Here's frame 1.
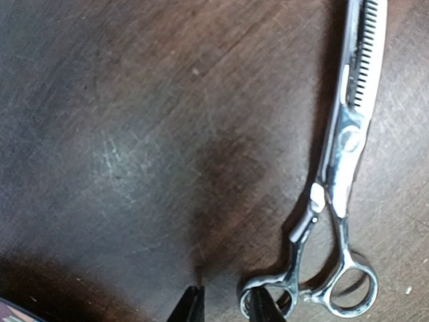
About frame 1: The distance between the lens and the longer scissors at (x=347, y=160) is 3 inches.
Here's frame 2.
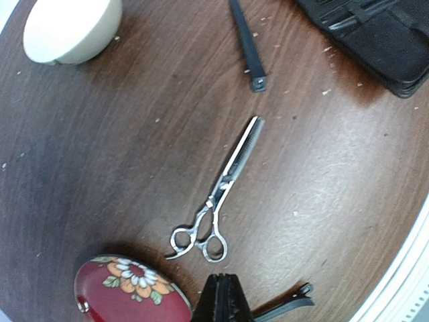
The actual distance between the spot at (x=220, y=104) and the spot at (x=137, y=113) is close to 3 inches.
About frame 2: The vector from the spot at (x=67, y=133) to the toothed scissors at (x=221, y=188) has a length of 7 inches.
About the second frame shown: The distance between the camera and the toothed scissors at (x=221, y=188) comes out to 8 inches.
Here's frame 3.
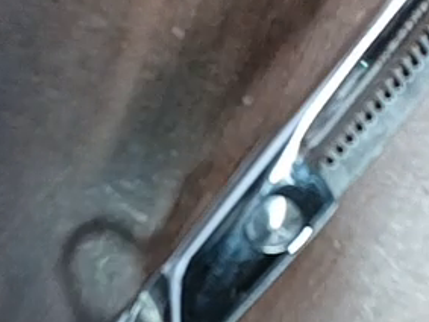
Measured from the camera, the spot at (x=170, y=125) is 4 inches away.
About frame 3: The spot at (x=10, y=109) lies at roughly 4 inches from the camera.
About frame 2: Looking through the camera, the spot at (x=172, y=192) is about 8 inches away.
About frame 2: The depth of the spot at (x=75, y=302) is 9 inches.
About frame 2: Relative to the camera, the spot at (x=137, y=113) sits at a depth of 8 inches.
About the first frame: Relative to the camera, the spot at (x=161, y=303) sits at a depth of 4 inches.
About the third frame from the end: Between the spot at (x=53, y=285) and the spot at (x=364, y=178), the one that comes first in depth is the spot at (x=364, y=178).
